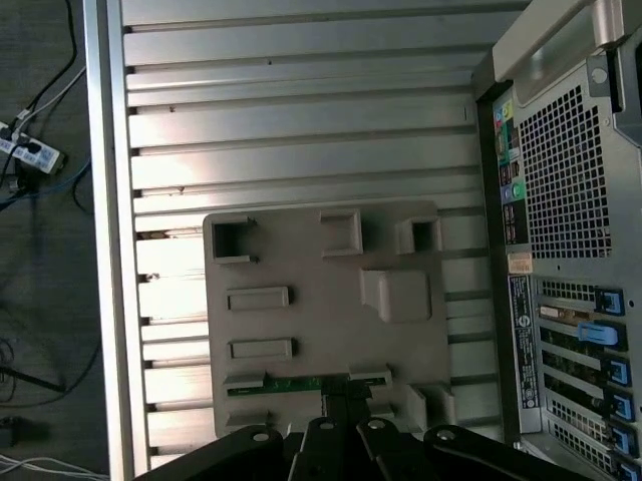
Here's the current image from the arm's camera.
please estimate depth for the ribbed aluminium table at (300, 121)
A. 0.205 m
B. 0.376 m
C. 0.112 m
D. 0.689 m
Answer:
B
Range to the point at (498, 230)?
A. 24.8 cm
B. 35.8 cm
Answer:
B
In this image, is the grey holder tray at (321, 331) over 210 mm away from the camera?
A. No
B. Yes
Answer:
B
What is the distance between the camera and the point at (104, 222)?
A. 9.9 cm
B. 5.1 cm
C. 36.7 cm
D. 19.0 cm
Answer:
C
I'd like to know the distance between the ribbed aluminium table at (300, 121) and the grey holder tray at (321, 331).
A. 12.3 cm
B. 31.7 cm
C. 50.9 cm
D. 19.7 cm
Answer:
D
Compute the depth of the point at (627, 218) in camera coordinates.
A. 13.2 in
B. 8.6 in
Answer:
B
